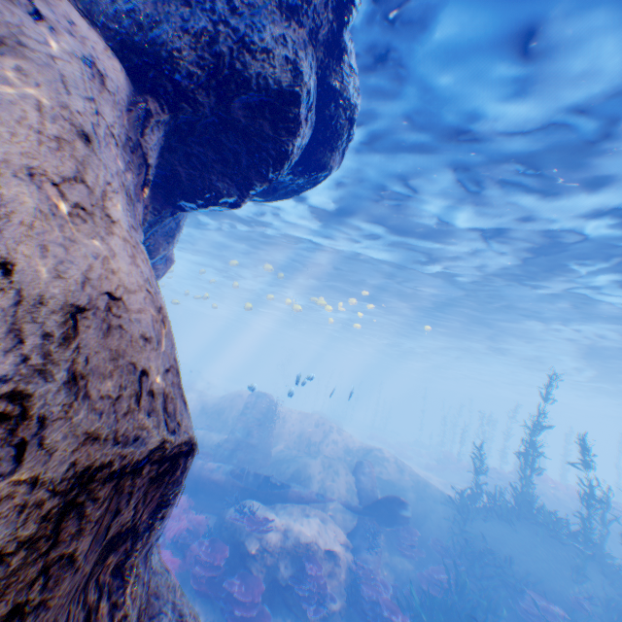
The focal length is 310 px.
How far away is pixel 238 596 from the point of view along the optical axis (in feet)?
28.2

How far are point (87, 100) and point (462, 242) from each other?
45.1ft

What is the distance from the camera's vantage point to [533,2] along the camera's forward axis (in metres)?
5.34

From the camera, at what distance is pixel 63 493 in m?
1.36

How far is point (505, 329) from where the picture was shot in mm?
23297

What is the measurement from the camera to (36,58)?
1914 mm

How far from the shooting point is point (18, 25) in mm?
1937

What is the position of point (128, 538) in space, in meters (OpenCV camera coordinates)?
(-1.16, 1.45, 1.98)

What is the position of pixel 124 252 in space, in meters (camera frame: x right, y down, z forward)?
(-1.31, -0.41, 2.19)

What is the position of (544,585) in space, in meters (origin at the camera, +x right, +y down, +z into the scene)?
(8.41, 9.88, 11.20)

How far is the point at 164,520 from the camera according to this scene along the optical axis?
7.61 feet

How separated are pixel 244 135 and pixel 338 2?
1.97 m

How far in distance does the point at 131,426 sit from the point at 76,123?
1.98m

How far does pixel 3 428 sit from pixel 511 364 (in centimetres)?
4174

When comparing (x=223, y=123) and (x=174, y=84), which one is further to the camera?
(x=223, y=123)

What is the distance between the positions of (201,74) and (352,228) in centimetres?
1191

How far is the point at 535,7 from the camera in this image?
5387mm

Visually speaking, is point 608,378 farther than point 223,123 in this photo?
Yes

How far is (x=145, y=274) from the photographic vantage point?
2.38 metres

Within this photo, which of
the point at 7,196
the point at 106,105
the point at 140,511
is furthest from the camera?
the point at 106,105

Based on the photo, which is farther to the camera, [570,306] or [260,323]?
[260,323]

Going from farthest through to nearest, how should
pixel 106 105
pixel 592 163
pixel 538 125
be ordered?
1. pixel 592 163
2. pixel 538 125
3. pixel 106 105

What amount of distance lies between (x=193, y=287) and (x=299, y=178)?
39783 millimetres
